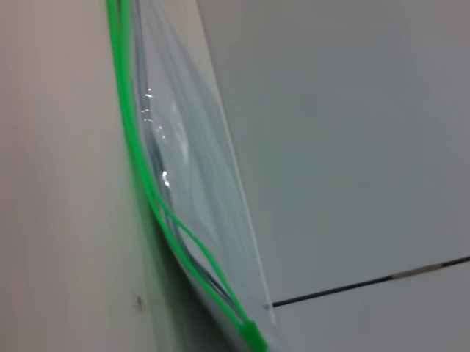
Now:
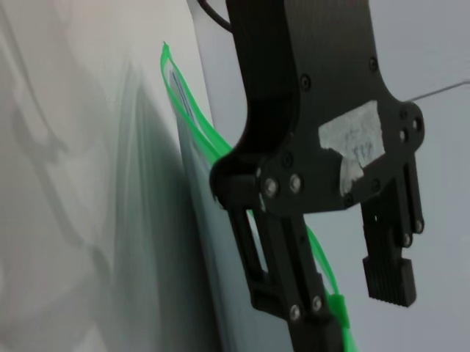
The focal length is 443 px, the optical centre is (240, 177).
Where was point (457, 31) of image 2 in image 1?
out of view
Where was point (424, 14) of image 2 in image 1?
out of view
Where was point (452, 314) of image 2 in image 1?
[411, 114]
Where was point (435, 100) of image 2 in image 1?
out of view
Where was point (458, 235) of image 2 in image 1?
[423, 46]
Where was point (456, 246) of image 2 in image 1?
[420, 56]
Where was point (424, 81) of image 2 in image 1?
out of view
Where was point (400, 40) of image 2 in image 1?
out of view
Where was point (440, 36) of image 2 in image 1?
out of view
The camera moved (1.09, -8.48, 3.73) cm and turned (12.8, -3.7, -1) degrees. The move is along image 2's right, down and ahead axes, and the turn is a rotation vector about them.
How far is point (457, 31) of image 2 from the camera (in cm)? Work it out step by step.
In image 1: out of view, so can't triangulate
Depth: about 53.5 cm
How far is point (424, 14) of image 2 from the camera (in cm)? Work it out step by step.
In image 1: out of view, so can't triangulate
Depth: about 54.7 cm
